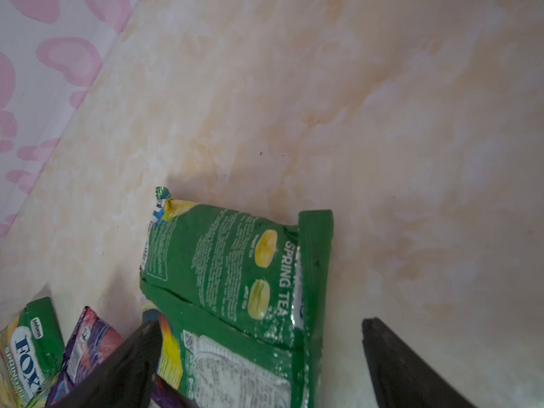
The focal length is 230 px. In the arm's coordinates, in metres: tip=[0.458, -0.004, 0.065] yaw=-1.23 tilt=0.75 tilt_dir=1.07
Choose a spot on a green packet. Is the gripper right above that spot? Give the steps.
Green packet: pixel (235, 270)
Going straight down, the gripper lands at: (281, 313)
Offset right in the image ≈ -0.028 m
Offset up in the image ≈ 0.016 m
Image right, in the arm's axes = (cos(yaw), sin(yaw)) = (cos(-1.23), sin(-1.23)) = (0.334, -0.942)
Image up, in the arm's axes = (-sin(yaw), cos(yaw)) = (0.942, 0.334)
Move = offset right * image right + offset up * image up = -0.028 * (0.334, -0.942) + 0.016 * (0.942, 0.334) = (0.006, 0.032) m
Target = tip + move = (0.458, -0.004) + (0.006, 0.032) = (0.464, 0.028) m
Length of the move = sqrt(0.006^2 + 0.032^2) = 0.033 m
Lined up (within 0.02 m)? 0.033 >= 0.02, so no
